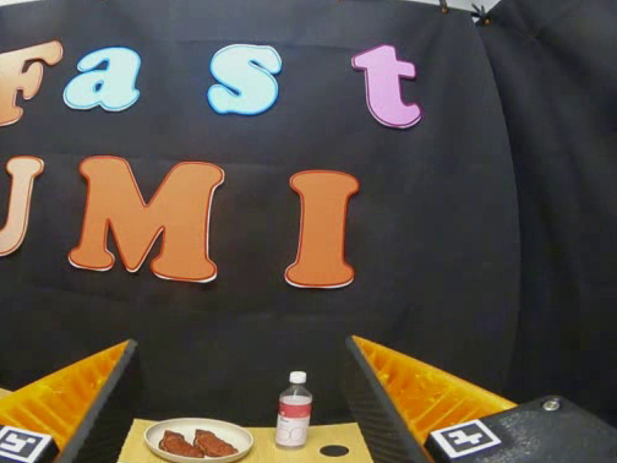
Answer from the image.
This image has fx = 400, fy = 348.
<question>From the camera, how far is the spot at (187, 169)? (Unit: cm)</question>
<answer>85.7</answer>
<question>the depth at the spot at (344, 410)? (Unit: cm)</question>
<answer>82.0</answer>
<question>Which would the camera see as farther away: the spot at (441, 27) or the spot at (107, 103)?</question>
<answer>spot at (441, 27)</answer>
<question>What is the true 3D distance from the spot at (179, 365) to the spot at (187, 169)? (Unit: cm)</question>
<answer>50.0</answer>
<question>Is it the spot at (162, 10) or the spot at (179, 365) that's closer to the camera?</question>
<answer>spot at (179, 365)</answer>
